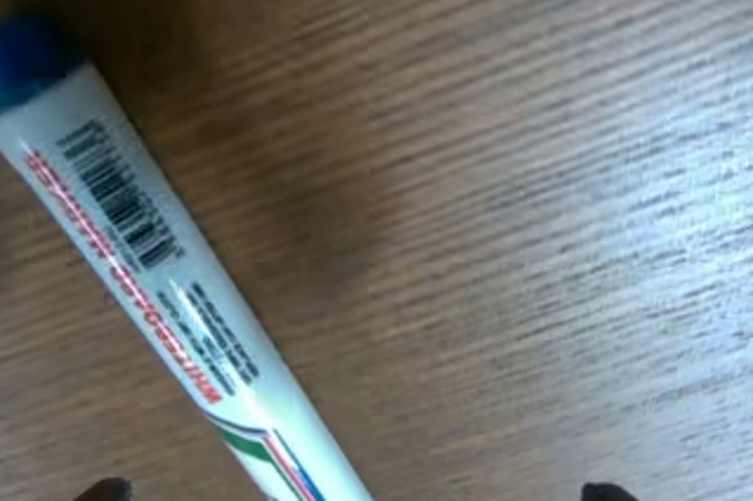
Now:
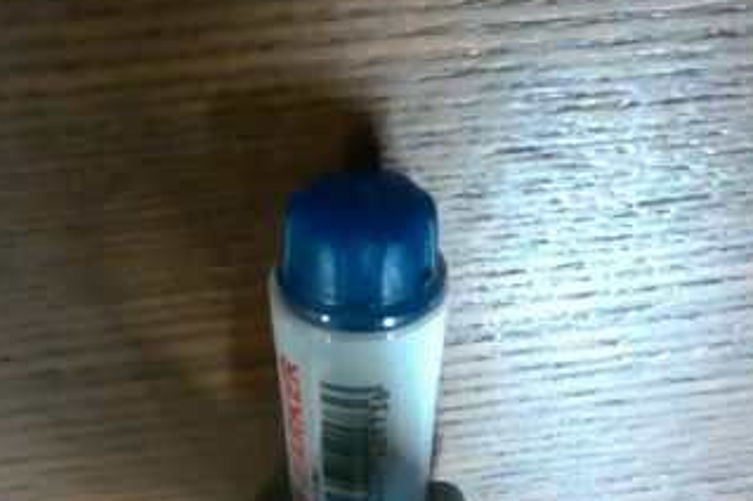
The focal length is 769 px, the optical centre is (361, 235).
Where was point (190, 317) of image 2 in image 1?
out of view
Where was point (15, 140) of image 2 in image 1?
out of view
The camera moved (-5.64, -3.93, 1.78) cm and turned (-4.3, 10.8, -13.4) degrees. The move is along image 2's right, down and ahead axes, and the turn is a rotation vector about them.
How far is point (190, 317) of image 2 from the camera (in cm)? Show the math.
Same point in image 1: out of view, so can't triangulate
Estimated depth ≈ 7.9 cm
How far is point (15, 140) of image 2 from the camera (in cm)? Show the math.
Same point in image 1: out of view, so can't triangulate
Estimated depth ≈ 6.7 cm
